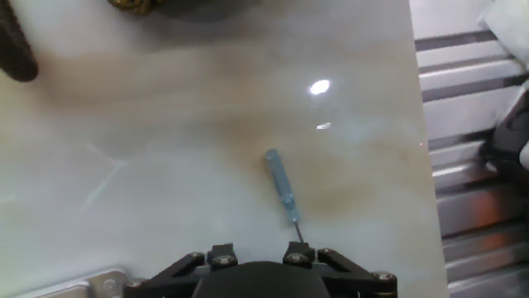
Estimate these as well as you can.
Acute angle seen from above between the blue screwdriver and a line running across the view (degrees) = 70
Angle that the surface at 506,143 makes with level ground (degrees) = 88
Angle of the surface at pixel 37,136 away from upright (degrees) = 90
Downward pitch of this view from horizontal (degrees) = 78
